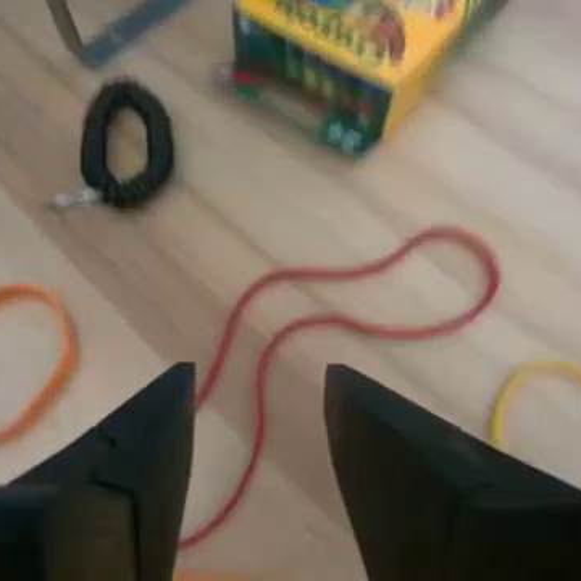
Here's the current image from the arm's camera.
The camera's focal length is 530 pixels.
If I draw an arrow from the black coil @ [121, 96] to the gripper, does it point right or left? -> Right
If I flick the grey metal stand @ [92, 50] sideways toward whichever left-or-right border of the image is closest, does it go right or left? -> Left
